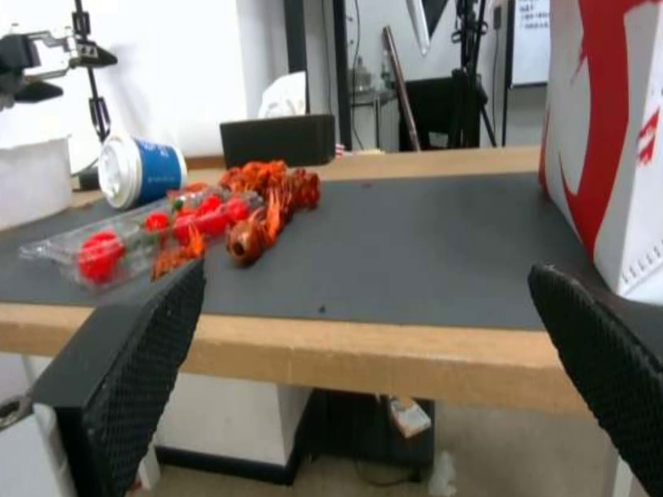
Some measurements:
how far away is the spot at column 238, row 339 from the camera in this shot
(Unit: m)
0.270 meters
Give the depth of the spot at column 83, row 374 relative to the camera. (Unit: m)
0.076 meters
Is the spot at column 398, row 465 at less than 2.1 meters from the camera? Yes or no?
yes
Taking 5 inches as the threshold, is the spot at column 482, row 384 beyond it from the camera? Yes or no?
yes
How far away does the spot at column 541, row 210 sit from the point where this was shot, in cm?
43.0 centimeters
